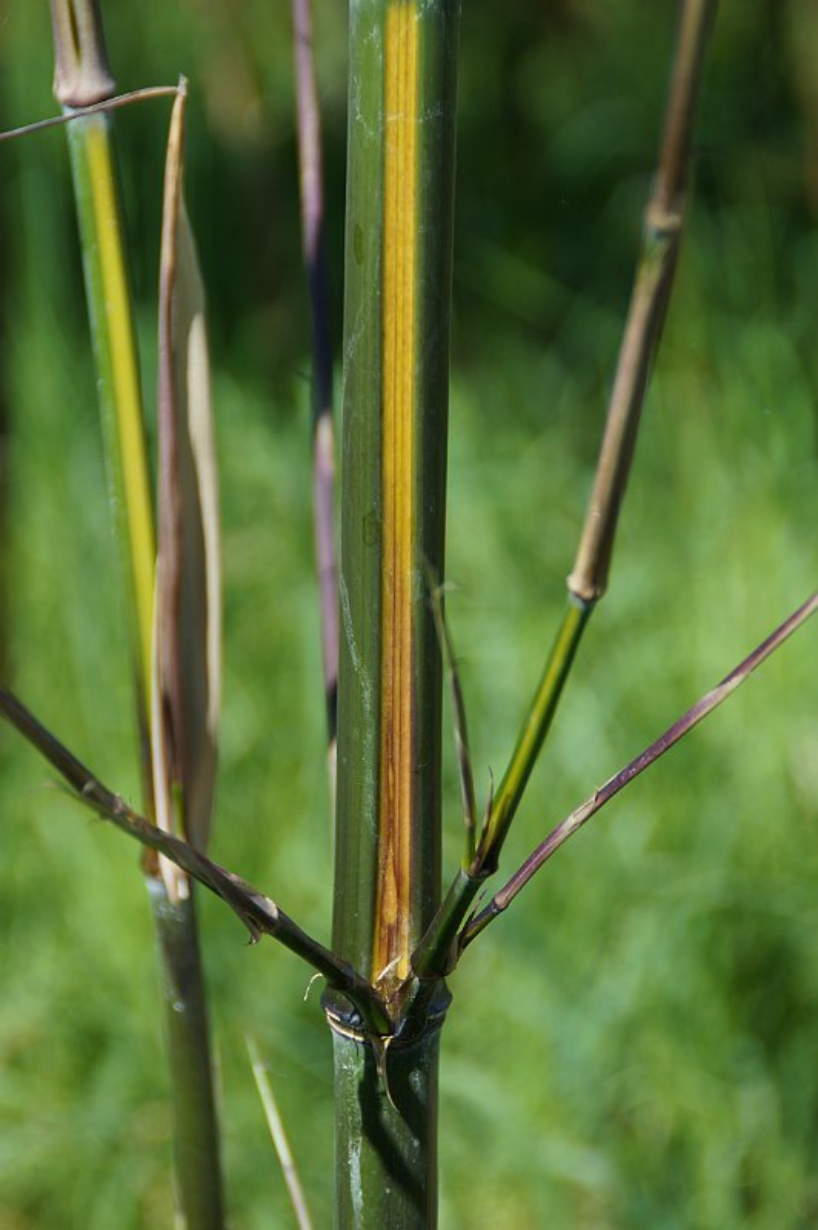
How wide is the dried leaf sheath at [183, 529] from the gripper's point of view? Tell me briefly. roughly 12 mm
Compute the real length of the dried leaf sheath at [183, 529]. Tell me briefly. around 155 mm
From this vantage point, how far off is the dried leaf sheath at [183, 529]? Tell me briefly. Close to 459 mm.
